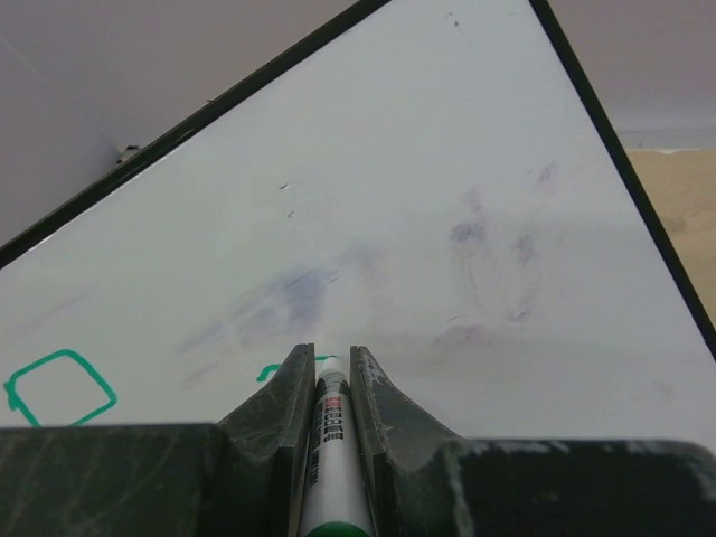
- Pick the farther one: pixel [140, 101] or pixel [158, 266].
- The more distant is pixel [140, 101].
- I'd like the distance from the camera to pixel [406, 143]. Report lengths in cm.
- Around 17.0 cm.
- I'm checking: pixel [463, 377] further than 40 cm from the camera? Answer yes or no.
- No.
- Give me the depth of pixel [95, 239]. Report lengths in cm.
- Looks like 16.2 cm.
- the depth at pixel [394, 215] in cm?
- Its depth is about 17.2 cm.
